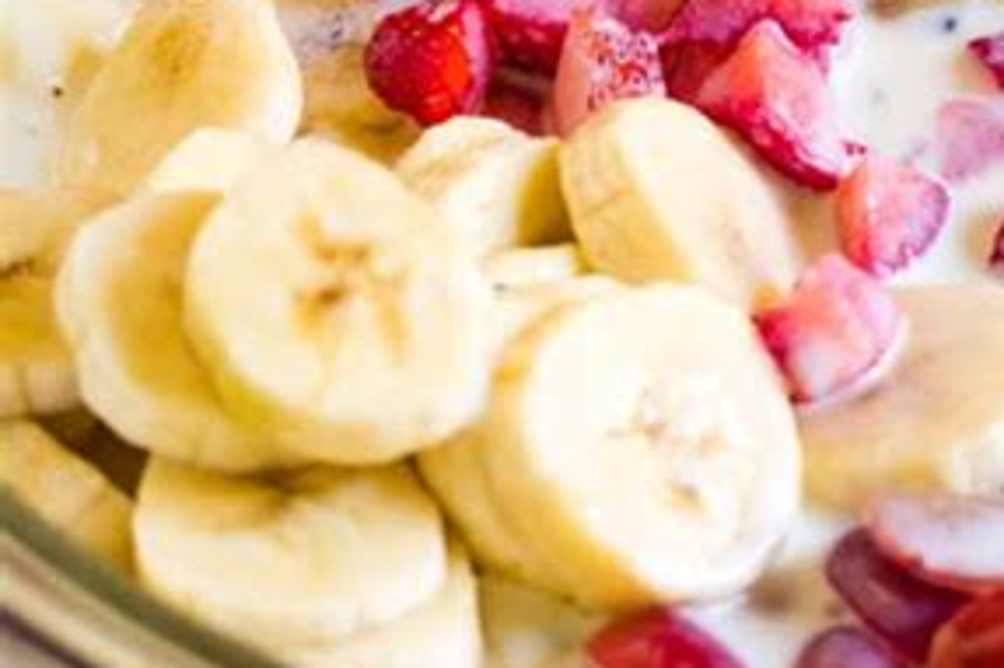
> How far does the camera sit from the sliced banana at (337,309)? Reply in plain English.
Its depth is about 17.7 in.
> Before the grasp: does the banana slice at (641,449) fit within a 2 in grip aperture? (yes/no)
Yes.
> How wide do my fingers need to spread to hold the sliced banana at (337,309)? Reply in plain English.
Somewhere near 1.2 in.
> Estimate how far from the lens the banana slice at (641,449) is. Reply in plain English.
I'd say 18.1 in.
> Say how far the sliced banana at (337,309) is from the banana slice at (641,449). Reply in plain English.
Best guess: 1.3 in.
